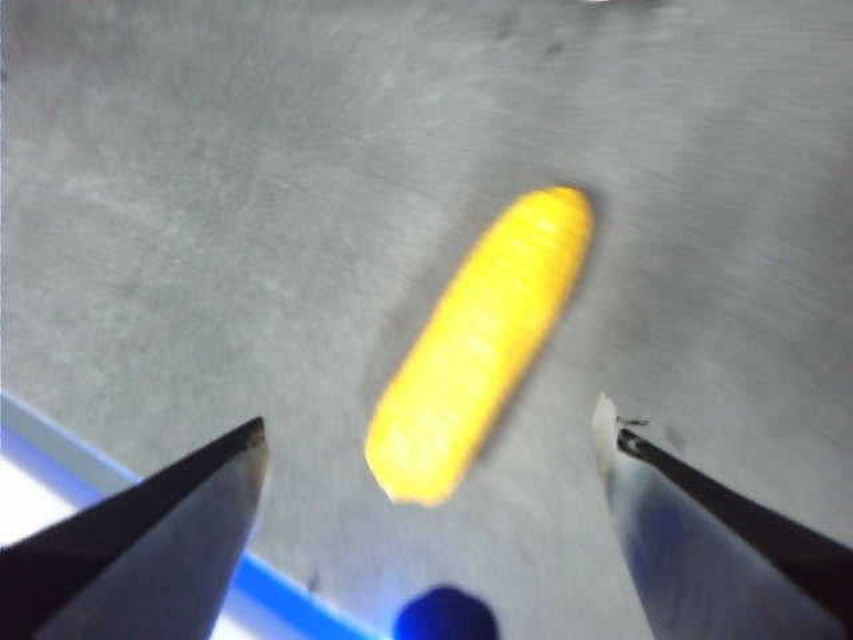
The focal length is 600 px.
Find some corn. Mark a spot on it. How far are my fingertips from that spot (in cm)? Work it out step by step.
Where the fingertips would meet: at (436, 434), depth ≈ 13.4 cm
Corn: at (483, 346), depth ≈ 22.4 cm
Ahead = object depth - fingertip depth = 22.4 - 13.4 = 9.0 cm
Right of the fingertips ≈ 1.7 cm
Down from the fingertips ≈ -1.5 cm
Straight-line distance = sqrt(ahead^2 + right^2 + down^2) = sqrt(9.0^2 + 1.7^2 + (-1.5)^2) = 9.3 cm
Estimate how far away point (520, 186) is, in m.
0.255
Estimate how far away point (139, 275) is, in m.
0.298
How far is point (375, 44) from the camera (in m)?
0.275
